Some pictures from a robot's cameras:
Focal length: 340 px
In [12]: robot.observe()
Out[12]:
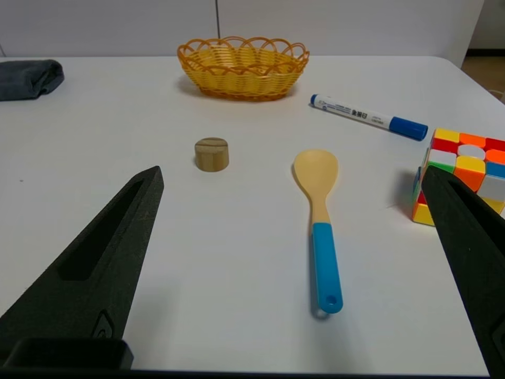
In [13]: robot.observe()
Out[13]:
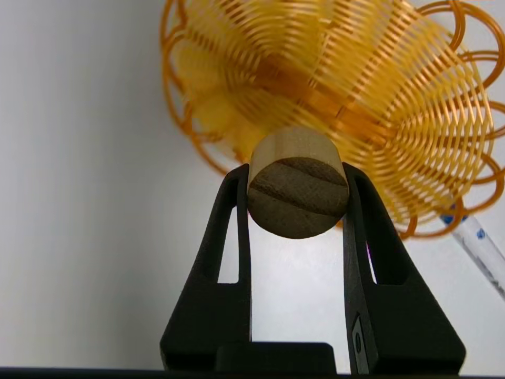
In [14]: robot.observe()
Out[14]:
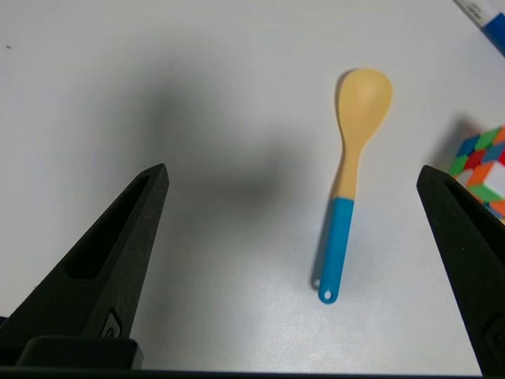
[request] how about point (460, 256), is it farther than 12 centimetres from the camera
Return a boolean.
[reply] false
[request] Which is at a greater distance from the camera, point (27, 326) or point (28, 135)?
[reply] point (28, 135)
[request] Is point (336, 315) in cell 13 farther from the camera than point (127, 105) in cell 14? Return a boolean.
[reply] false
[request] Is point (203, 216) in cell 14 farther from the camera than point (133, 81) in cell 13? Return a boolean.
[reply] true
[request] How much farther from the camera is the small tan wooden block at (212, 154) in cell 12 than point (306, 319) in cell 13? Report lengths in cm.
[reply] 9.1
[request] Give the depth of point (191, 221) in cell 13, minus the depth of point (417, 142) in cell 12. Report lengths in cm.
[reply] -14.3
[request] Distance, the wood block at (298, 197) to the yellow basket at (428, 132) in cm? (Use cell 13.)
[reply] 11.8
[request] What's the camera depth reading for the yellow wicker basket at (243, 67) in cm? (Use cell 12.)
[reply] 48.3
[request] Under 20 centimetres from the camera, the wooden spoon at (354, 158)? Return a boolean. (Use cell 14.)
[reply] false
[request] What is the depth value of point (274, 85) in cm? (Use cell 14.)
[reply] 26.9
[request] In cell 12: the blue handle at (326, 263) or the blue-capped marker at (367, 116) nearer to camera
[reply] blue handle
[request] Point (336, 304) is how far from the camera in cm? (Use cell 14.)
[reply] 25.8
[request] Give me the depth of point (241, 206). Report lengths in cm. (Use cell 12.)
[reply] 29.2
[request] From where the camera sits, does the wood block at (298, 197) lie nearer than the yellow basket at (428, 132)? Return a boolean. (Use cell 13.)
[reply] true
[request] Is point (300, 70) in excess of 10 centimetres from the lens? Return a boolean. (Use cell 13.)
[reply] true
